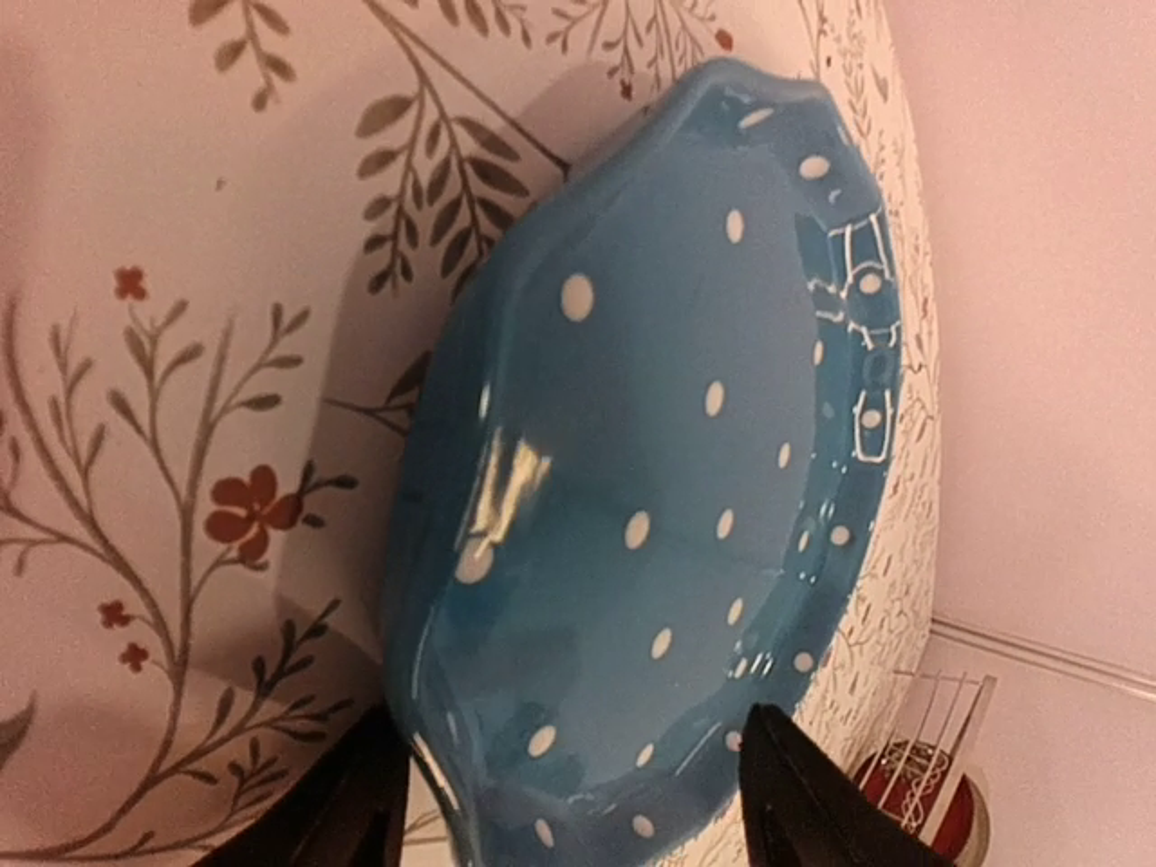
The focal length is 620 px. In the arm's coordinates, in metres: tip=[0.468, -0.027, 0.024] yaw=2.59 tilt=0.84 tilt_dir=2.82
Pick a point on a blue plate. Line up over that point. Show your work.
Blue plate: at (647, 452)
Going straight down, the gripper lands at: (516, 699)
Offset right in the picture ≈ 0.035 m
Offset up in the picture ≈ 0.039 m
Picture right, in the arm's axes = (cos(yaw), sin(yaw)) = (cos(2.59), sin(2.59)) = (-0.852, 0.524)
Picture up, in the arm's axes = (-sin(yaw), cos(yaw)) = (-0.524, -0.852)
Move = offset right × picture right + offset up × picture up = 0.035 × (-0.852, 0.524) + 0.039 × (-0.524, -0.852) = (-0.050, -0.015) m
New position = tip + move = (0.468, -0.027) + (-0.050, -0.015) = (0.418, -0.042) m
Distance to move = √((-0.050)² + (-0.015)²) = 0.052 m
Lined up already (within 0.02 m)? 0.052 ≥ 0.02, so no
